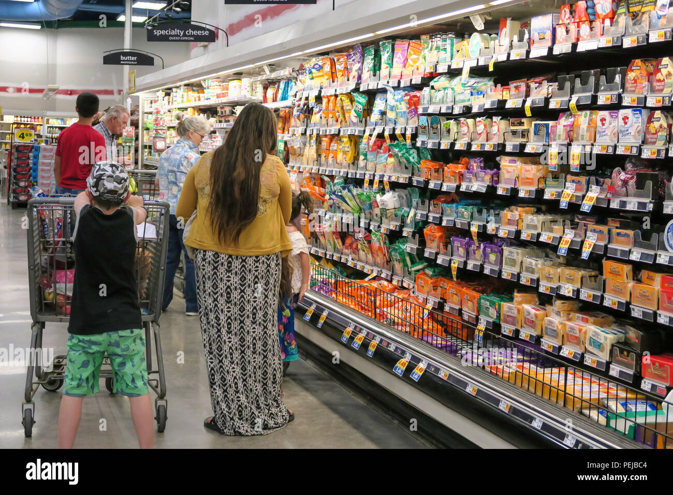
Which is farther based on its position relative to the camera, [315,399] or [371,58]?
[371,58]

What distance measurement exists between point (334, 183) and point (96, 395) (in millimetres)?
2520

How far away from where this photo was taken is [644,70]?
3.02 meters

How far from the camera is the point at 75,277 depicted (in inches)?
112

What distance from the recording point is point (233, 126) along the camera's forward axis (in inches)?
135

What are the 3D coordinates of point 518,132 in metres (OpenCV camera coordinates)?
(0.99, -0.63, 3.72)

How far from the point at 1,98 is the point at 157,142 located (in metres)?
14.6

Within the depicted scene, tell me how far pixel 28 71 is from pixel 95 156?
1902 cm

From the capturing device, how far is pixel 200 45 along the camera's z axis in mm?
10508

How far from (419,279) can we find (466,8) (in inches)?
67.4

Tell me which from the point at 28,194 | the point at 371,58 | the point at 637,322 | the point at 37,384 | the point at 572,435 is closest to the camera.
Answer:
the point at 572,435

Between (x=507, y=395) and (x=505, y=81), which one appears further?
(x=505, y=81)

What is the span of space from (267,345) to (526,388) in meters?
1.29

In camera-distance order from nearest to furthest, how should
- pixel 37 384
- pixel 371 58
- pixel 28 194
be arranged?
pixel 37 384 → pixel 371 58 → pixel 28 194

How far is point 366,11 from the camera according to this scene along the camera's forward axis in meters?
4.51

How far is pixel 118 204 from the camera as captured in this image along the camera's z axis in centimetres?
288

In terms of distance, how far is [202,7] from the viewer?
10.1m

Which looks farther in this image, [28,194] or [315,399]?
[28,194]

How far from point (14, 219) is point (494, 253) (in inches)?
446

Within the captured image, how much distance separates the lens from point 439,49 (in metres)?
4.30

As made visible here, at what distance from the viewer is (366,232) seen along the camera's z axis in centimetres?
524

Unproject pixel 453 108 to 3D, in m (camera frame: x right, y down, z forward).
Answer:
(0.70, -0.83, 4.09)

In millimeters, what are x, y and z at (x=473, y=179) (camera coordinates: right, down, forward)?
(799, -394, 3996)
